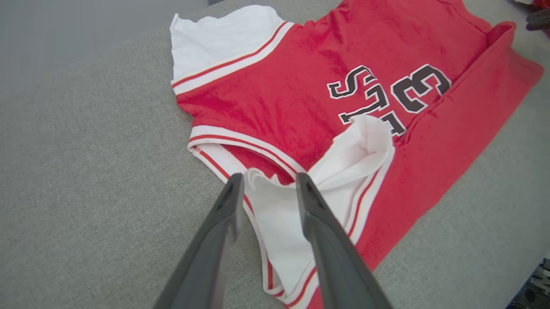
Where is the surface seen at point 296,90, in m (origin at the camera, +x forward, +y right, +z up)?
(0.217, 0.021, 0.076)

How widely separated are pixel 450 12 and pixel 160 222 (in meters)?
0.447

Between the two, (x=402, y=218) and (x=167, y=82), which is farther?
(x=167, y=82)

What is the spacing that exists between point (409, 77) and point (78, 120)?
356 millimetres

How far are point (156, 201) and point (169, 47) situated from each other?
181 mm

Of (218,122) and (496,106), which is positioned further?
(496,106)

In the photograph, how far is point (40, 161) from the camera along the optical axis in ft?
0.623

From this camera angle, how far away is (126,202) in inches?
7.03

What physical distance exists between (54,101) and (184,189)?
185mm

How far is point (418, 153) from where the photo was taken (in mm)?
201

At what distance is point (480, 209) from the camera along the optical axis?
0.206 meters

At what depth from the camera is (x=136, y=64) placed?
0.231 meters

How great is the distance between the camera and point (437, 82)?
9.14 inches

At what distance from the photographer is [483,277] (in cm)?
19.0

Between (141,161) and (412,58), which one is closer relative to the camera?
(141,161)

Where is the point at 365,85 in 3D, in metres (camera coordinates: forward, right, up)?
(0.224, 0.096, 0.084)

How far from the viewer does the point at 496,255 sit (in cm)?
19.7

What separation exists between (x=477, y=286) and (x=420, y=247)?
0.231 ft

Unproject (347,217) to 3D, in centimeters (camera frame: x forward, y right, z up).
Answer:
(17.3, 5.9, -4.5)

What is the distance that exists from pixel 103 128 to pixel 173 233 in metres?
0.128

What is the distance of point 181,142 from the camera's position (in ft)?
0.649
